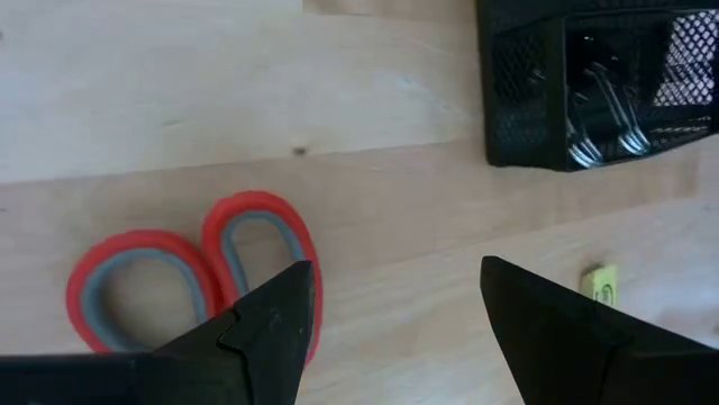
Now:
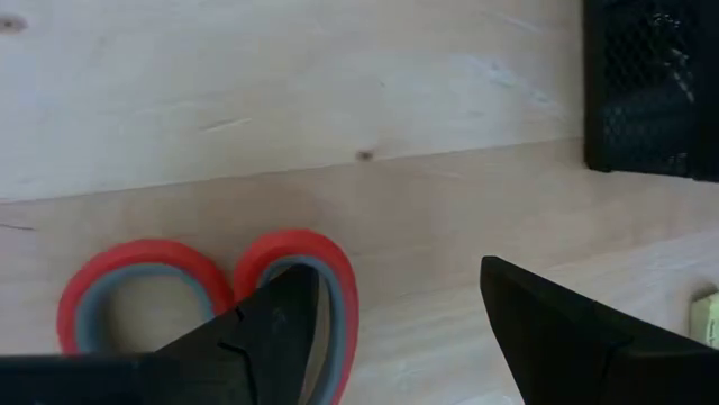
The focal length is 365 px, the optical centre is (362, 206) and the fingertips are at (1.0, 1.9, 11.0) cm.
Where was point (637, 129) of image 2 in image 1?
[525, 133]
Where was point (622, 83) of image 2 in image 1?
[507, 96]
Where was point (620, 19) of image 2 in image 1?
[502, 46]
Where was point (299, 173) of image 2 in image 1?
[244, 165]
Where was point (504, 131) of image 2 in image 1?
[417, 132]
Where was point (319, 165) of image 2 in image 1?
[261, 159]
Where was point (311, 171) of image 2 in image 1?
[254, 164]
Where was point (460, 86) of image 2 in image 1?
[378, 96]
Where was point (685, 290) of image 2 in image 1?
[576, 267]
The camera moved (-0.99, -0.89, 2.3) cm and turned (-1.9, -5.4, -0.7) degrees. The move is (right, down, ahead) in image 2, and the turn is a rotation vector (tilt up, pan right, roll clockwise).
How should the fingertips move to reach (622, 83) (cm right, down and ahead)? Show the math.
Match in image 1: (507, 96)
Lens distortion: small
Without the rotation = (507, 96) rotated by (1.9, 5.4, 0.7) degrees = (552, 80)
Disparity in x = 552 - 622 = -70 px
Pixels from centre = 552 - 362 = 190 px
Depth = (focal length · move right - pixels from centre · move ahead) / disparity = (365 · (-0.99) - 190 · 2.3) / (-70) = (-361.35 - 437) / (-70) = -798.35 / (-70) = 11.4 cm
Right of the camera ≈ 8.3 cm
Down from the camera ≈ -3.9 cm
From the fingertips = (right, down, depth) - fingertips = (8.3, -3.9, 11.4) - (1.0, 1.9, 11.0) = (7.3, -5.8, 0.4) cm
Between the fingers? no
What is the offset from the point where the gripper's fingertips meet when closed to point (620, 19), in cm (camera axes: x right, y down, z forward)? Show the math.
Match in image 1: (502, 46)
Lens distortion: small
Without the rotation = (502, 46) rotated by (1.9, 5.4, 0.7) degrees = (548, 26)
Disparity in x = 548 - 620 = -72 px
Pixels from centre = 548 - 362 = 186 px
Depth = (focal length · move right - pixels from centre · move ahead) / disparity = (365 · (-0.99) - 186 · 2.3) / (-72) = (-361.35 - 427.8) / (-72) = -789.15 / (-72) = 11.0 cm
Right of the camera = (x - centre x) · depth / focal length = (620 - 362) · 11.0 / 365 = 7.8 cm
Down from the camera = (y - centre y) · depth / focal length = (19 - 206) · 11.0 / 365 = -5.6 cm
From the fingertips = (right, down, depth) - fingertips = (7.8, -5.6, 11.0) - (1.0, 1.9, 11.0) = (6.8, -7.5, 0.0) cm
Between the fingers? no
